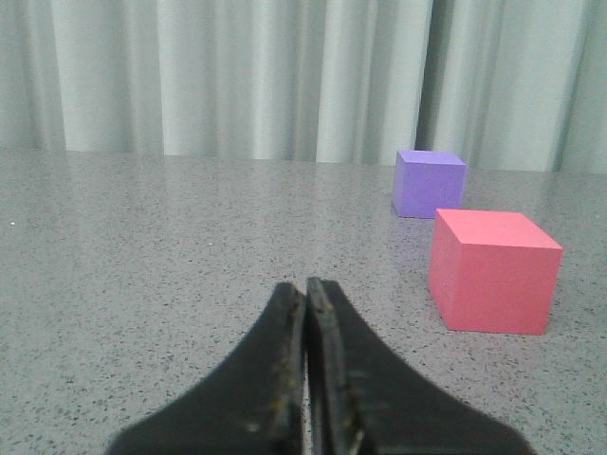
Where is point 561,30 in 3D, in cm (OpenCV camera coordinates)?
(35.3, -24.2, 64.5)

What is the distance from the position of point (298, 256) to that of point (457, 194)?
0.636 feet

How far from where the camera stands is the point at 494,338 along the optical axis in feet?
0.948

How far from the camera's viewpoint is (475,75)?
26.83 inches

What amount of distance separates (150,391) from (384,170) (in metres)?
0.499

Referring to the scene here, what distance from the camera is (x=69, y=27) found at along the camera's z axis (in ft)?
2.127

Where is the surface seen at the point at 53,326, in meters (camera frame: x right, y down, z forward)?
(-0.151, 0.072, 0.283)

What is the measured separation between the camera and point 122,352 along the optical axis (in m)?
0.262

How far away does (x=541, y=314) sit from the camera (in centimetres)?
29.0

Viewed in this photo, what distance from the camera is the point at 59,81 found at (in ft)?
2.195

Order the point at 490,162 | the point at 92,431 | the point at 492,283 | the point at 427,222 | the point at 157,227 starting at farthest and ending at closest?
the point at 490,162 > the point at 427,222 > the point at 157,227 > the point at 492,283 > the point at 92,431

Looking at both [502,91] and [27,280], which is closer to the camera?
[27,280]

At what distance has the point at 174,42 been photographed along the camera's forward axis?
660 millimetres

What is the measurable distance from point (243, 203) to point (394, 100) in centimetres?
30.9

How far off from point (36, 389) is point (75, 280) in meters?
0.116

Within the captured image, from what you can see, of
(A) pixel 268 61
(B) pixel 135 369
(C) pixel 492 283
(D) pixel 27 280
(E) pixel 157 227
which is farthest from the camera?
(A) pixel 268 61

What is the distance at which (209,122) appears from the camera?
724 millimetres

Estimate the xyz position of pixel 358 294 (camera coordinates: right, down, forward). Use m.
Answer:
(0.039, 0.063, 0.333)

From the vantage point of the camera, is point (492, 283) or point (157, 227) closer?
point (492, 283)

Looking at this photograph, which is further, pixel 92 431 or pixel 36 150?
pixel 36 150

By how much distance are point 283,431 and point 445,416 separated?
22mm

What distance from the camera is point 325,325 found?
9.5 cm

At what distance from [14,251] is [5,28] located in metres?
0.461
